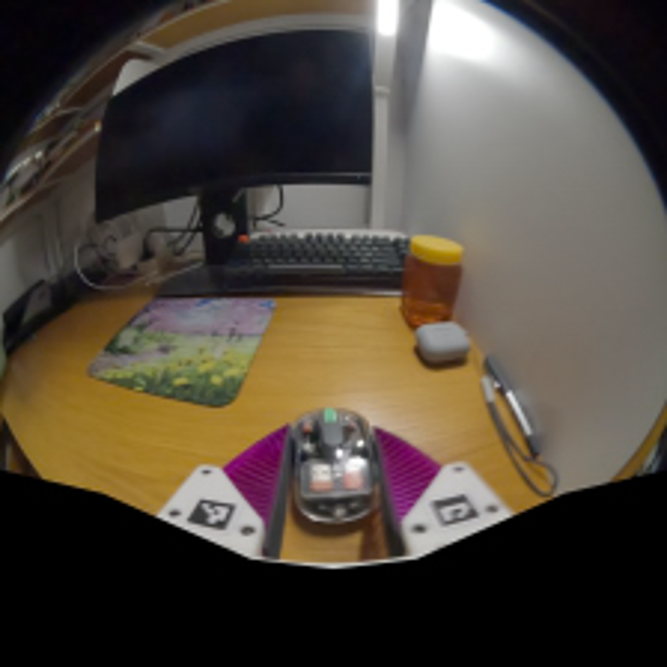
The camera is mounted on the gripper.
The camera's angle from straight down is 55°.
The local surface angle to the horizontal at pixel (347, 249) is 14°.
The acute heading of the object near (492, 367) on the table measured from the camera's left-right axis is 87°.
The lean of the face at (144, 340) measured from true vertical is 90°.
